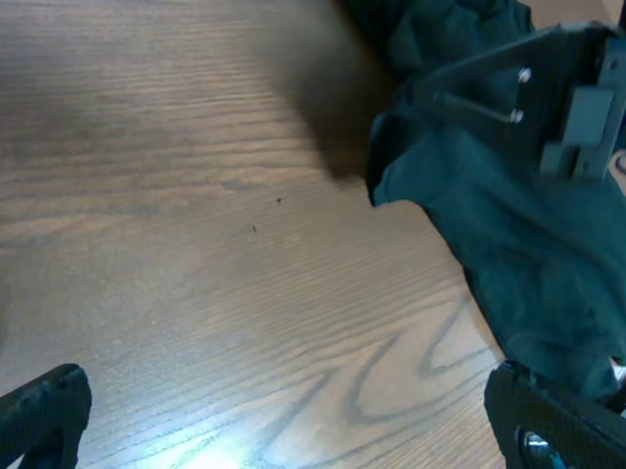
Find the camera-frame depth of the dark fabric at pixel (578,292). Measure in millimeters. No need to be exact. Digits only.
425
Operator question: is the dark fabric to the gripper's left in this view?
no
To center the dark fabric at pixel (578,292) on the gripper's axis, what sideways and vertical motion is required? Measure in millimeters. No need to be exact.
right: 292, then down: 167
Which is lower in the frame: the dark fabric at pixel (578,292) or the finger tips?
the finger tips
